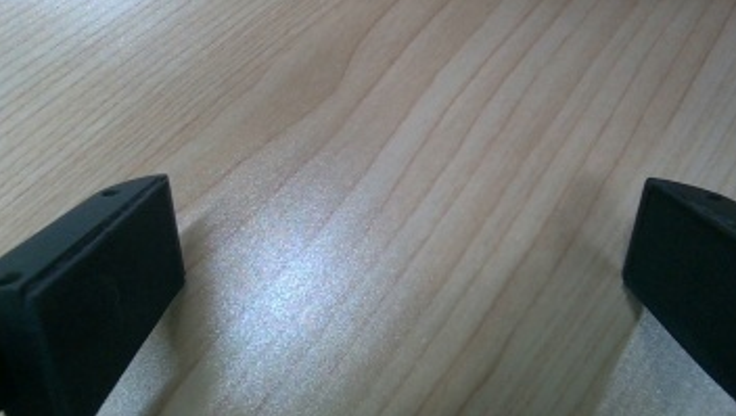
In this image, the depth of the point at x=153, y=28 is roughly 125 mm.
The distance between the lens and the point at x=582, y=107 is 115 mm.
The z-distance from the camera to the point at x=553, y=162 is 110 mm.
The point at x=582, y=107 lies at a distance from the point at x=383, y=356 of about 80 mm.
